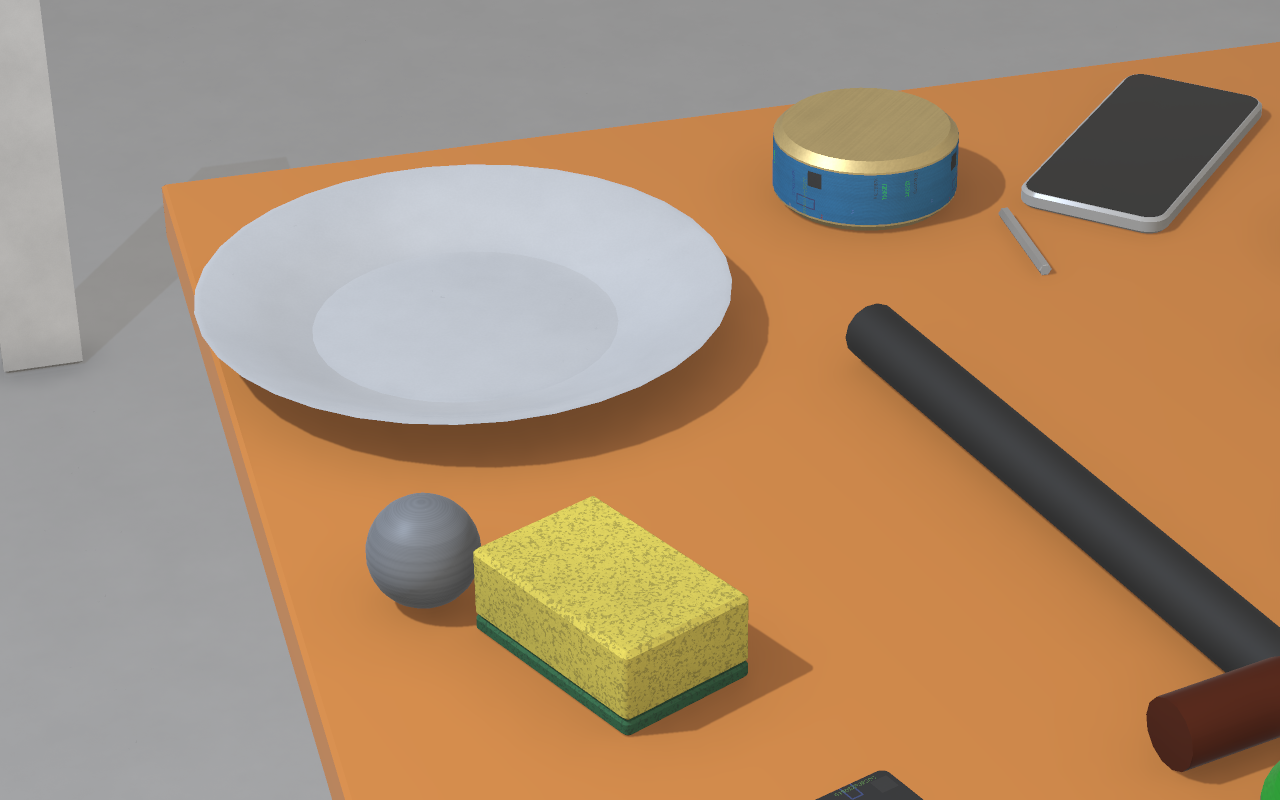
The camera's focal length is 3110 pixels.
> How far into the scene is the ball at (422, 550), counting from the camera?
Approximately 1.13 m.
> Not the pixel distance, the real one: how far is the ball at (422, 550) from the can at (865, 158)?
Approximately 0.36 m.
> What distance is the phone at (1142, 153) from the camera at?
Approximately 1.45 m.
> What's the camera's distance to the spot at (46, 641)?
Approximately 2.39 m.
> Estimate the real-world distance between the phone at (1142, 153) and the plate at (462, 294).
Approximately 0.34 m.
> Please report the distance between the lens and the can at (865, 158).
Approximately 1.39 m.
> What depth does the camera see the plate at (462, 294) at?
Approximately 1.35 m.
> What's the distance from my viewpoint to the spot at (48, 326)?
Approximately 2.73 m.
